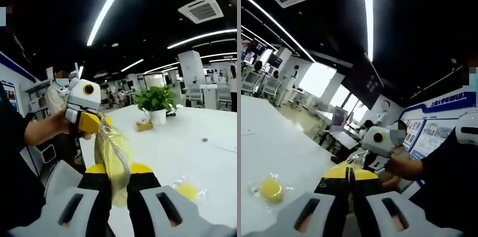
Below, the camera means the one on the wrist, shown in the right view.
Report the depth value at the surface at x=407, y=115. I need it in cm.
367 cm

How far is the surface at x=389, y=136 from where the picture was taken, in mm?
231 mm

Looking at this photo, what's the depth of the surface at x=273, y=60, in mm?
2022 mm

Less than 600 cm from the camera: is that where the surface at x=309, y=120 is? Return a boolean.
true

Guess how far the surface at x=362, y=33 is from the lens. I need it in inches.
78 in

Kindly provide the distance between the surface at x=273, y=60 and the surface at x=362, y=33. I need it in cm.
278 cm

